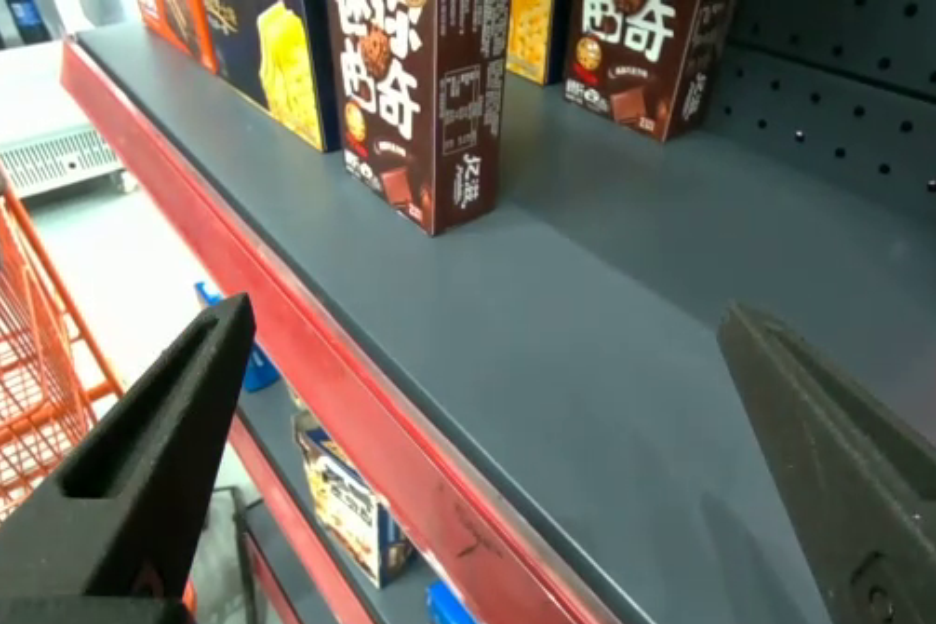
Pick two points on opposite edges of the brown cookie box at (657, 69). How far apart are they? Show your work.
True size: about 10.2 cm
Edge pixels: (566, 69), (713, 69)
Size in pixels = 713 - 566 = 147 px
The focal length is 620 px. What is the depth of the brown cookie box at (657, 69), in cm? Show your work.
Depth = focal length * true size / size in pixels = 620 * 10.2 / 147 = 43.0 cm
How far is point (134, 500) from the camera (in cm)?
7.6
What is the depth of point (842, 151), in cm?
38.9
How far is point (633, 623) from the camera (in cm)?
20.3
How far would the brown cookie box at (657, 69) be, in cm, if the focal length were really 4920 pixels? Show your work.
Depth = focal length * true size / size in pixels = 4920 * 10.2 / 147 = 341.4 cm
